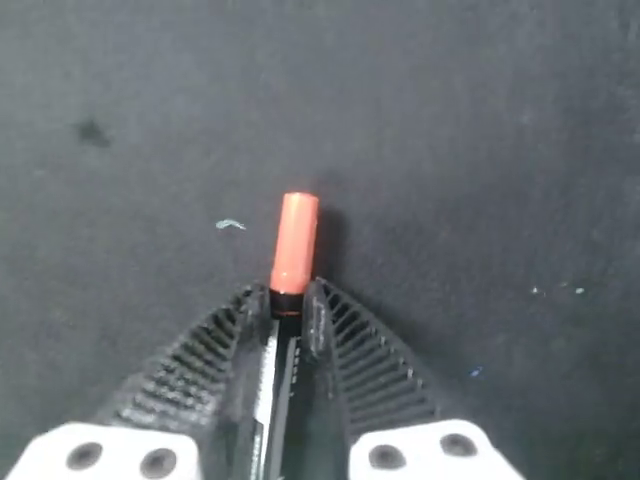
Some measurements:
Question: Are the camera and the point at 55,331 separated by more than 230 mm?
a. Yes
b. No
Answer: b

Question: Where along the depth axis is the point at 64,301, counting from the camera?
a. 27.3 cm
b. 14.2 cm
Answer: b

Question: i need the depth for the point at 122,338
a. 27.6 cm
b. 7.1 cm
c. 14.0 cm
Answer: c

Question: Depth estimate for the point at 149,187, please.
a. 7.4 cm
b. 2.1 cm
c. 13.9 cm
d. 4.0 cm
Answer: c

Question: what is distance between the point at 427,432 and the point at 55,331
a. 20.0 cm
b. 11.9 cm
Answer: b

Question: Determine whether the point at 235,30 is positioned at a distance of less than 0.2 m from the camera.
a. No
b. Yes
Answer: b

